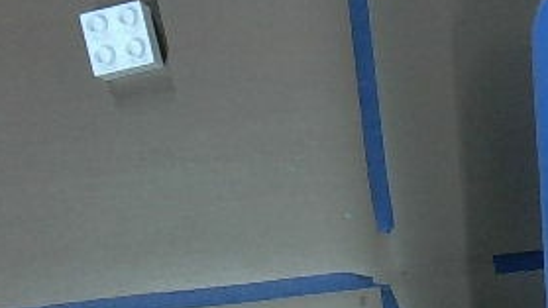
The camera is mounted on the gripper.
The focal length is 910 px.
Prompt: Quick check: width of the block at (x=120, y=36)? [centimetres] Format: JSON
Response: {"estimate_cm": 3.6}

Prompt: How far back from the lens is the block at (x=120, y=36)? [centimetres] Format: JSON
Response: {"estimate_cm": 45.8}

